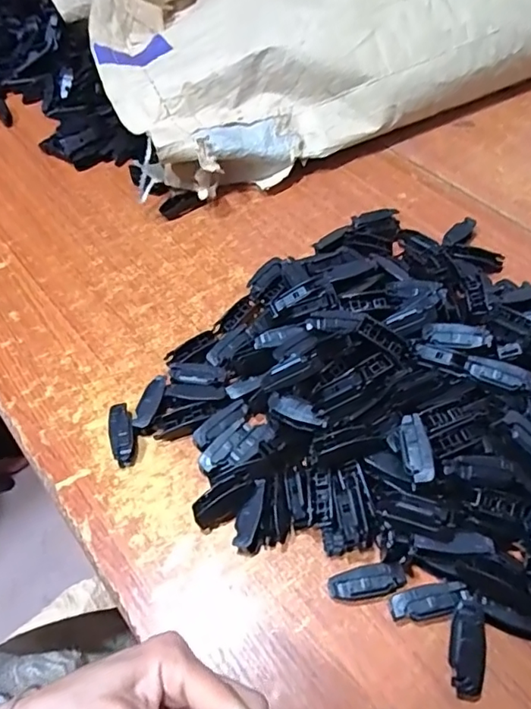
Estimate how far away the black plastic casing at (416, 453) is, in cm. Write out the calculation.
Endpoints: (410, 414), (422, 483)
True size ≈ 4.7 cm
Size in the image = √((422 - 410)² + (483 - 414)²) = 70 px
Focal length ≈ 530 px
Depth = focal length · true size / size in the image = 530 · 4.7 / 70 = 35.6 cm
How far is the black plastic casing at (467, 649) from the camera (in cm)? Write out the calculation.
Endpoints: (471, 598), (466, 700)
True size ≈ 6.0 cm
Size in the image = √((471 - 466)² + (700 - 598)²) = 102 px
Depth = focal length · true size / size in the image = 530 · 6.0 / 102 = 31.2 cm
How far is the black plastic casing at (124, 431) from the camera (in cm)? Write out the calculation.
Endpoints: (116, 404), (129, 466)
True size ≈ 5.0 cm
Size in the image = √((129 - 116)² + (466 - 404)²) = 63 px
Depth = focal length · true size / size in the image = 530 · 5.0 / 63 = 42.1 cm
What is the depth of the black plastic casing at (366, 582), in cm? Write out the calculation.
Endpoints: (328, 591), (405, 574)
True size ≈ 5.1 cm
Size in the image = √((405 - 328)² + (591 - 574)²) = 79 px
Depth = focal length · true size / size in the image = 530 · 5.1 / 79 = 34.2 cm
